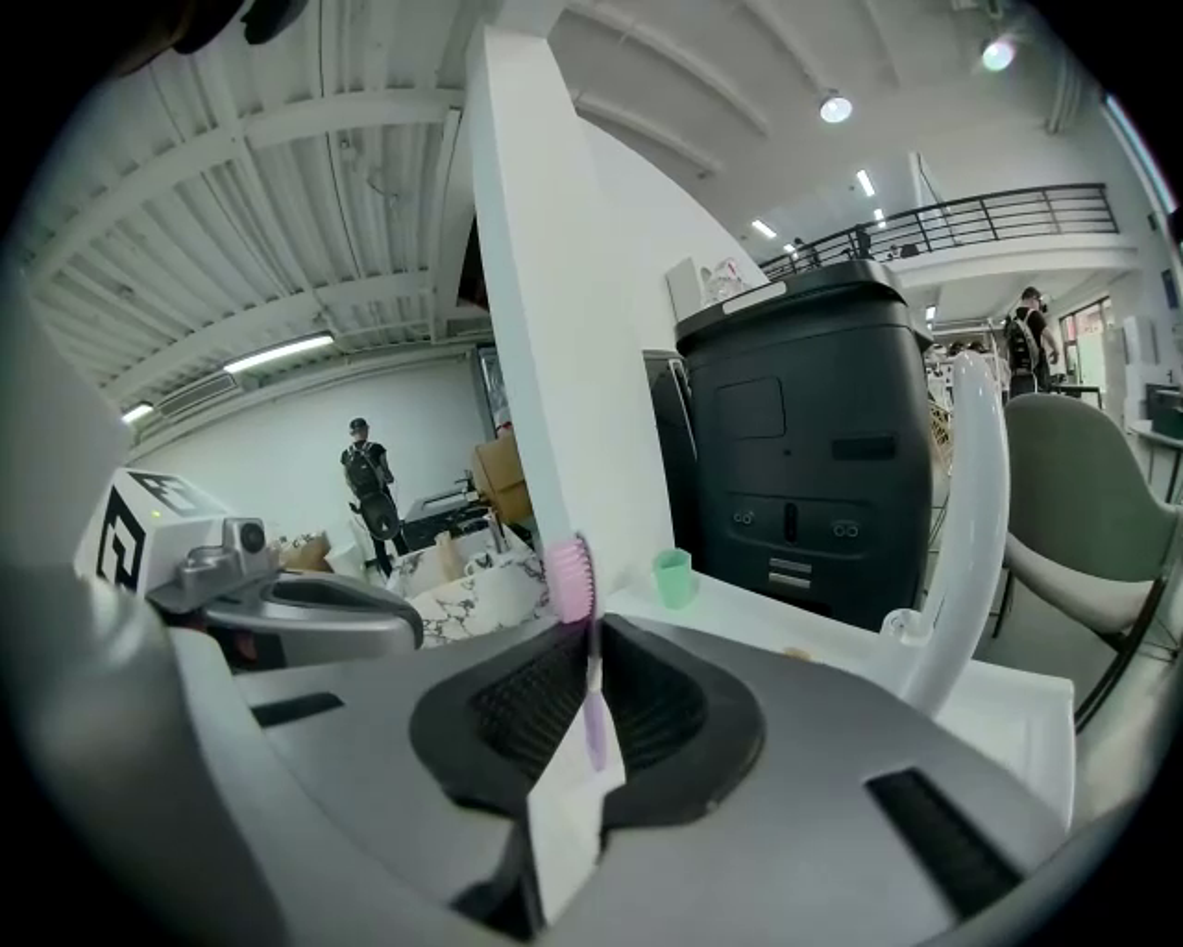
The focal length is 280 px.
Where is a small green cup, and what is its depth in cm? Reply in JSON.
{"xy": [671, 563], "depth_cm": 48.0}
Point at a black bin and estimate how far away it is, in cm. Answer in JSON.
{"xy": [806, 370], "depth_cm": 43.2}
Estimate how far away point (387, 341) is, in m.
2.988
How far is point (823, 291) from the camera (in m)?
0.341
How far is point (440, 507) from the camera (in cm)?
157.4
